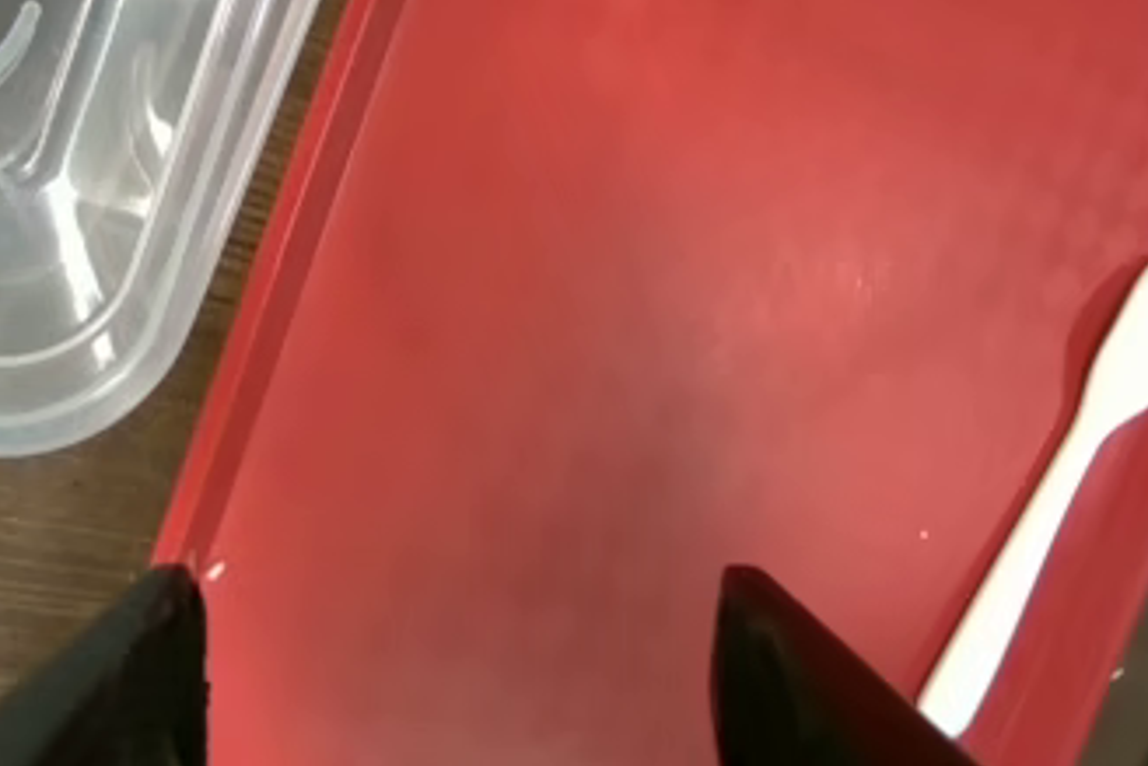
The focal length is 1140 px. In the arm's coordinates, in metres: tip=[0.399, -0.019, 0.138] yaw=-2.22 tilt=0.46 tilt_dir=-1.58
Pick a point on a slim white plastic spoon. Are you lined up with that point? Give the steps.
Slim white plastic spoon: pixel (1146, 344)
Spot straight below the gripper: (196, 261)
Gap right in the picture ≈ 0.278 m
Gap up in the picture ≈ -0.045 m
Picture right, in the arm's axes = (cos(yaw), sin(yaw)) = (cos(-2.22), sin(-2.22)) = (-0.605, -0.797)
Picture up, in the arm's axes = (-sin(yaw), cos(yaw)) = (0.797, -0.605)
Move = gap right × picture right + gap up × picture up = 0.278 × (-0.605, -0.797) + (-0.045) × (0.797, -0.605) = (-0.204, -0.194) m
Goal = tip + move = (0.399, -0.019) + (-0.204, -0.194) = (0.195, -0.213) m
Distance to move = √((-0.204)² + (-0.194)²) = 0.282 m
Lined up (within 0.02 m)? 0.282 ≥ 0.02, so no
